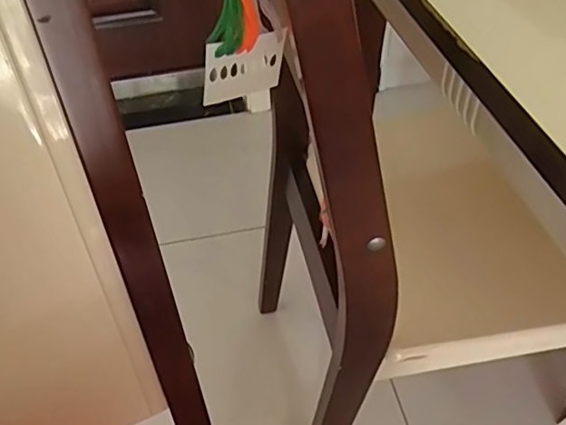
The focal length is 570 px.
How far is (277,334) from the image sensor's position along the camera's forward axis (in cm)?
114.1

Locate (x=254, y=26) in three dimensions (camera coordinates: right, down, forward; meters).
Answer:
(-0.025, -0.163, 0.497)

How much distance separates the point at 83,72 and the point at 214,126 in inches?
48.18

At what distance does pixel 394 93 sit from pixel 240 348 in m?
0.884

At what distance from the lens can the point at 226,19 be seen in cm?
48.4

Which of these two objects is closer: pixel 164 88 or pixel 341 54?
pixel 341 54

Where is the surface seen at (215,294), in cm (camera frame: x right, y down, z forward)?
(-13.2, 16.1, 110.1)

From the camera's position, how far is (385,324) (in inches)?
21.83

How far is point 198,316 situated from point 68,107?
34.09 inches

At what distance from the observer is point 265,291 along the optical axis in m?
1.042

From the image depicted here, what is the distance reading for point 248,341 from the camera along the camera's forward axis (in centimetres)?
113.1

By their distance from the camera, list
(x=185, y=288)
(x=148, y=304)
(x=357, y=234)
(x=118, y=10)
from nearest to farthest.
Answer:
(x=148, y=304) → (x=357, y=234) → (x=185, y=288) → (x=118, y=10)

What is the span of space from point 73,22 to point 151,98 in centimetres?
143.2

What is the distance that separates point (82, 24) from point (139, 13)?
53.12 inches

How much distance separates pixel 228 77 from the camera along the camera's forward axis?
52.3cm

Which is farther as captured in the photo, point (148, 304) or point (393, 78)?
point (393, 78)

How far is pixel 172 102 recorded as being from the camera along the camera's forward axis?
1.661m

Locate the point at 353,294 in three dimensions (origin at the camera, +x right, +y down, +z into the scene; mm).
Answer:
(62, 73, 508)

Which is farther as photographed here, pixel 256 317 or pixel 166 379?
pixel 256 317

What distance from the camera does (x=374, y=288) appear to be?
0.508m

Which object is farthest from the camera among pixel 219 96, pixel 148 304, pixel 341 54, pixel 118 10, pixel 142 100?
pixel 142 100

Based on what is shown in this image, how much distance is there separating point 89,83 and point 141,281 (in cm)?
12.8

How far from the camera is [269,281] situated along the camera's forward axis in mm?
1023
